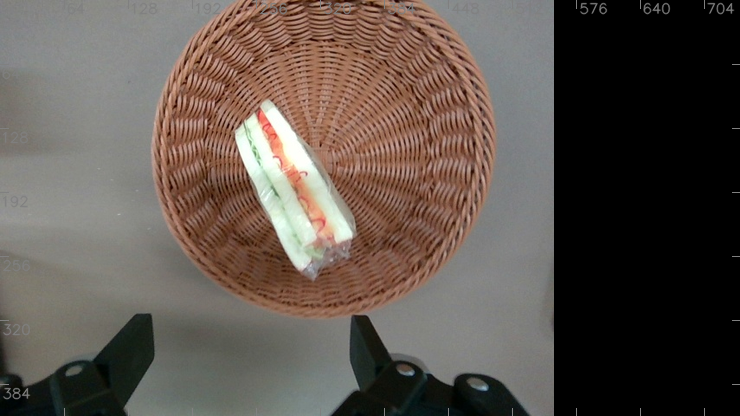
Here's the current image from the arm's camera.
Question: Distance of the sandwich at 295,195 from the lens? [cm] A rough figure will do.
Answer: 24 cm

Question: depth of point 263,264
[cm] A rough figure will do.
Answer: 35 cm

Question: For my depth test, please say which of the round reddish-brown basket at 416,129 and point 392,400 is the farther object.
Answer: the round reddish-brown basket at 416,129

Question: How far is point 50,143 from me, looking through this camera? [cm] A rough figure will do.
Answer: 35 cm

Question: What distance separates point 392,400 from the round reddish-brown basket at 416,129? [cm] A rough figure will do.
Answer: 28 cm

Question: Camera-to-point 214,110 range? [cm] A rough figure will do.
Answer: 32 cm

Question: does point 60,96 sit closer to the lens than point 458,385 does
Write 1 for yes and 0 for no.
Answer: 0

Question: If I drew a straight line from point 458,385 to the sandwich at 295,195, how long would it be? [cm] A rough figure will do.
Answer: 17 cm

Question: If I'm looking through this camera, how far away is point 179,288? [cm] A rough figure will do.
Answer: 39 cm

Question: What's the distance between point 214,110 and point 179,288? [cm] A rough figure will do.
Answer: 20 cm

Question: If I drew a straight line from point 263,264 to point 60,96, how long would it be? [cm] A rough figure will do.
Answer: 27 cm

